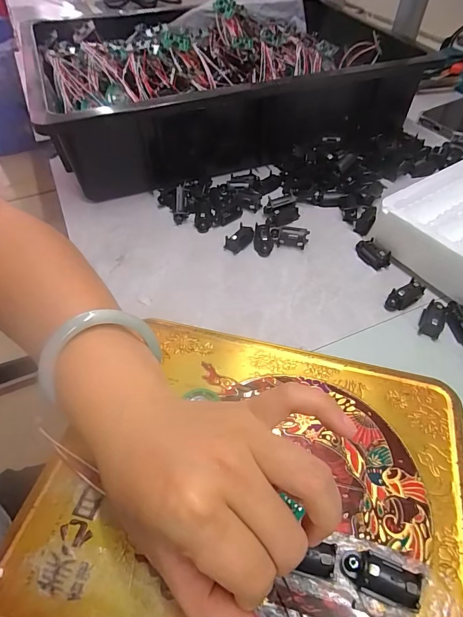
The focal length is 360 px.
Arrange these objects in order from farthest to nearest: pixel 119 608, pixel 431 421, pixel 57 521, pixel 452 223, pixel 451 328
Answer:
pixel 452 223 → pixel 451 328 → pixel 431 421 → pixel 57 521 → pixel 119 608

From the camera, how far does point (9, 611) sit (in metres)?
0.166

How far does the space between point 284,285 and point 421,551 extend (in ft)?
0.696

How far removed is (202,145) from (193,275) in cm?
19.0

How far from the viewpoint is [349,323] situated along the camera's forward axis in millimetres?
287

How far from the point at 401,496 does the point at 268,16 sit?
68.3 cm

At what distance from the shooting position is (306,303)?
11.93 inches

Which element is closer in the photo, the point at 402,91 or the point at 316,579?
the point at 316,579

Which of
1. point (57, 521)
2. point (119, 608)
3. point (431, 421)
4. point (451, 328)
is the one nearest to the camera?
point (119, 608)

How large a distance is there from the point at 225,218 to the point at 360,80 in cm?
21.0

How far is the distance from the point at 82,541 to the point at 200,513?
0.335ft

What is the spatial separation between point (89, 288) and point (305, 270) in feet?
0.603

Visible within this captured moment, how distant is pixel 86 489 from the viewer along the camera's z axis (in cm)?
19.9

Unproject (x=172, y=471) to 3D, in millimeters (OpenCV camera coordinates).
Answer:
(-22, 62, 135)

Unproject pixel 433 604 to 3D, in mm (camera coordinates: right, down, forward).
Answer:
(96, 141, 159)

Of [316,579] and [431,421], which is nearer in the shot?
[316,579]

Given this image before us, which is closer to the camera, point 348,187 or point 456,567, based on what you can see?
point 456,567

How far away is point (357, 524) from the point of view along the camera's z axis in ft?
0.595

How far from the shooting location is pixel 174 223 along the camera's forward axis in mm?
386

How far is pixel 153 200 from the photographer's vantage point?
40.8cm

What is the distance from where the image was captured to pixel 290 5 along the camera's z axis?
57.4cm

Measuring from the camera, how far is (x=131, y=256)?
350 millimetres

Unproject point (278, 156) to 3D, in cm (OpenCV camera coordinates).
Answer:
(5.5, -17.5, 42.5)
